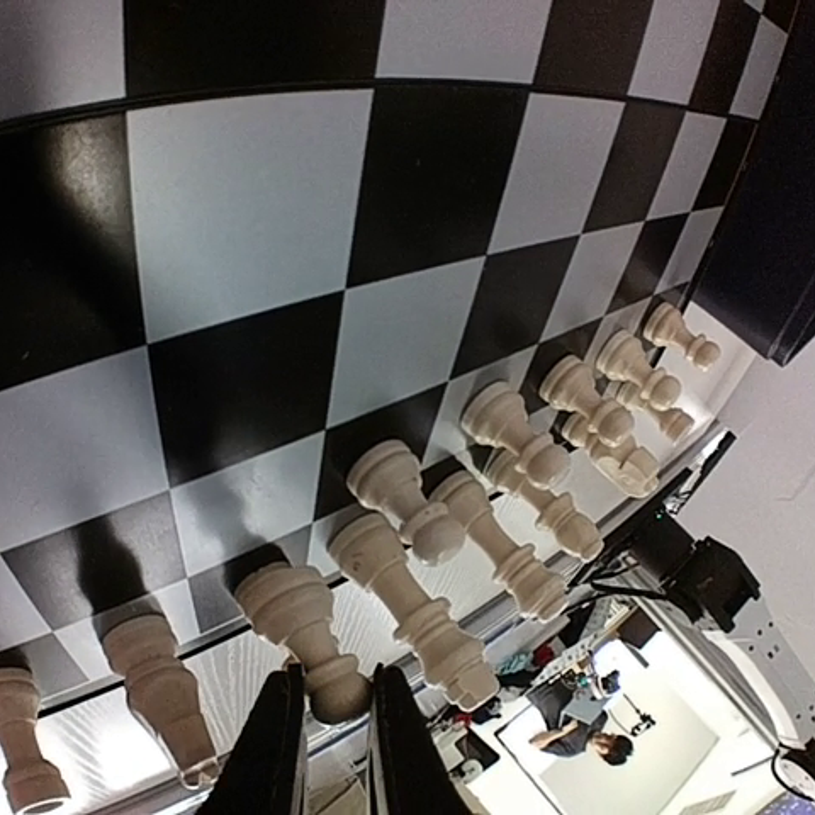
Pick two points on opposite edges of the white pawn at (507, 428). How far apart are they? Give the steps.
Real size ≈ 2.8 cm
Edge pixels: (475, 396), (558, 479)
Size in the image = √((558 − 475)² + (479 − 396)²) = 117 px
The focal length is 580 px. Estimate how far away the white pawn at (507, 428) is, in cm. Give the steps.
Depth = focal length × real size / size in the image = 580 × 2.8 / 117 = 13.9 cm
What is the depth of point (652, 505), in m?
0.548
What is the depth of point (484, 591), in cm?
38.2
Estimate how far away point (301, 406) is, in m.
0.101
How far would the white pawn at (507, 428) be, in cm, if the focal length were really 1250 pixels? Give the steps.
Depth = focal length × real size / size in the image = 1250 × 2.8 / 117 = 29.9 cm
